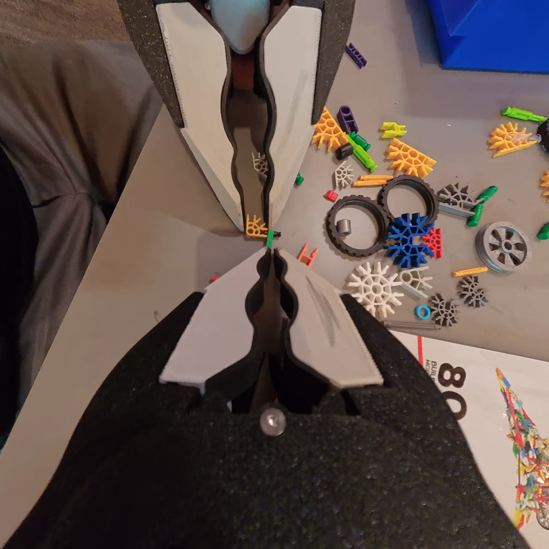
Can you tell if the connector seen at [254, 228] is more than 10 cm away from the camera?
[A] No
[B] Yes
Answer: B
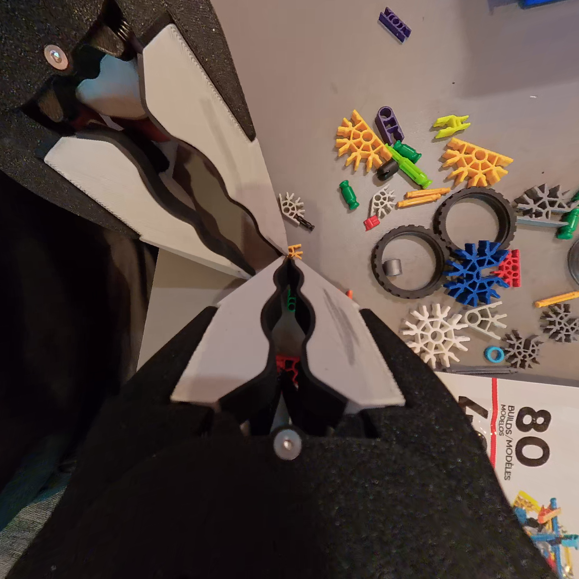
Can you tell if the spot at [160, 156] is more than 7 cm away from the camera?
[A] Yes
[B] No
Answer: A
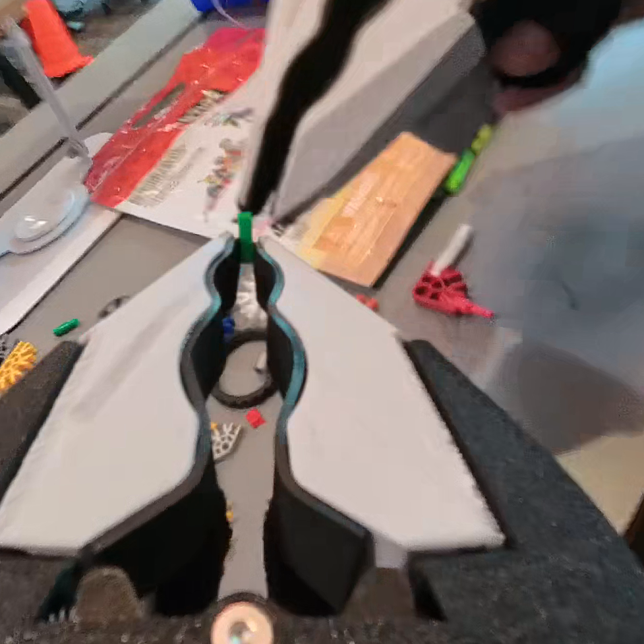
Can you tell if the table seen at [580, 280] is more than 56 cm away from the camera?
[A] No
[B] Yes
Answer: A
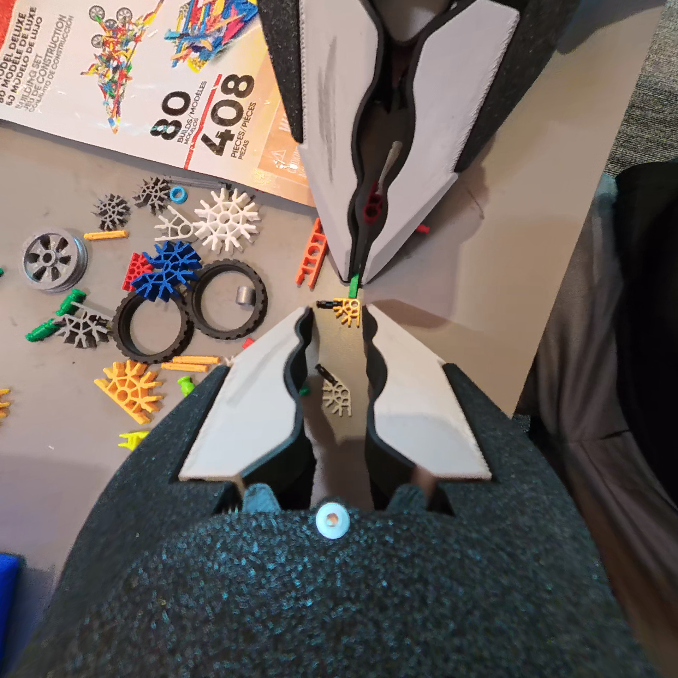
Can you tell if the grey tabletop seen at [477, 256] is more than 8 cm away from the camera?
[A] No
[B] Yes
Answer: B
